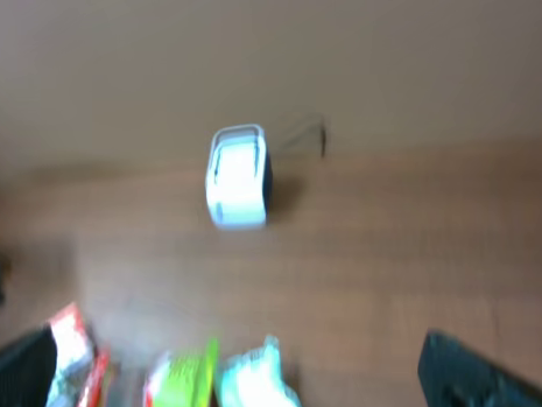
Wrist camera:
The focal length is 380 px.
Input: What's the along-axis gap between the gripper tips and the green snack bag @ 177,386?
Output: 18.8 cm
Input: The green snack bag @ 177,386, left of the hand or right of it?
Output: Left
